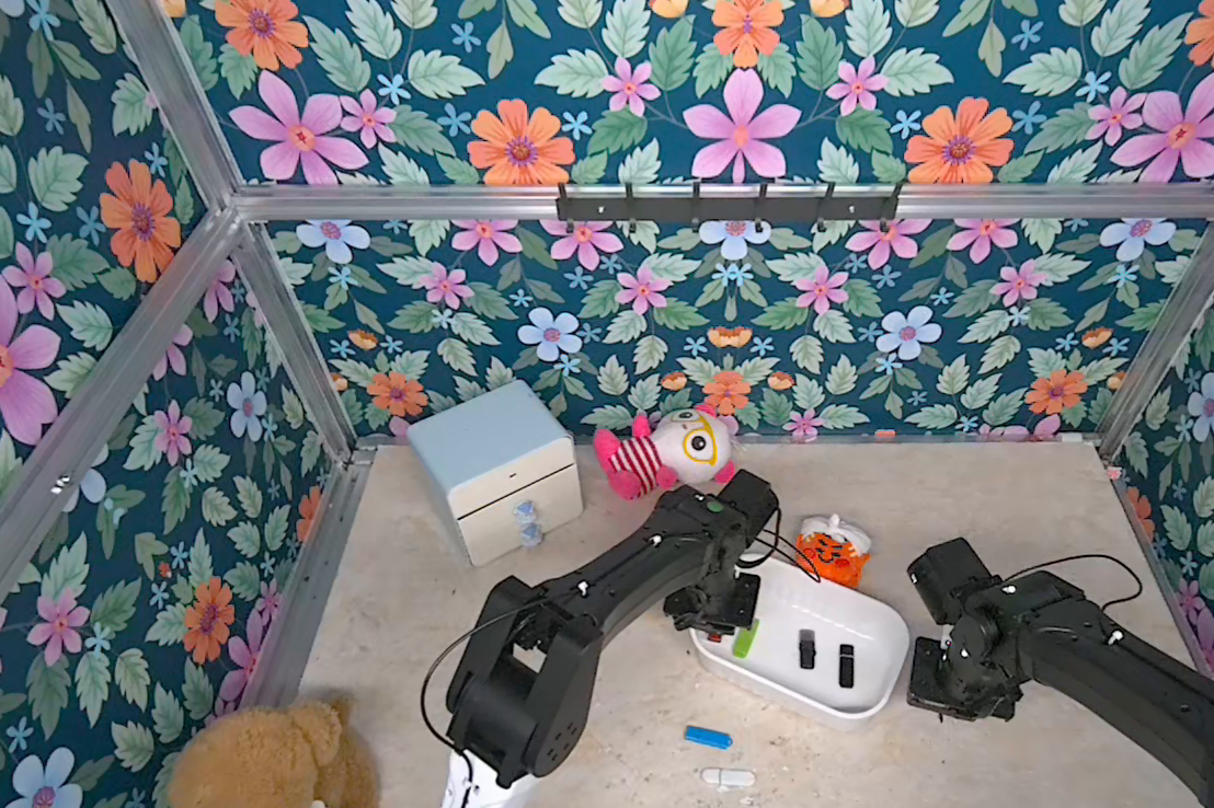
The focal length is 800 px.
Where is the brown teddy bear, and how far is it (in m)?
(247, 786), 0.699 m
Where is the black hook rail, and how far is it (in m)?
(696, 208), 0.941 m
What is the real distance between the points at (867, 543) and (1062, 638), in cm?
46.0
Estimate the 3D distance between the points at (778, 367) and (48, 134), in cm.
84.6
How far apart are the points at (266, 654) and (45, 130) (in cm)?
63.0
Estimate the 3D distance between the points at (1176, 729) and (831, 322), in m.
0.74
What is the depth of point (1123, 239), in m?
1.01
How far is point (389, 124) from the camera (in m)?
0.89
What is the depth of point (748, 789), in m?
0.89
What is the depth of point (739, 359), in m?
1.16
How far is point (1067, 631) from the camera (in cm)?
59.5
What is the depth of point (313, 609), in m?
1.07
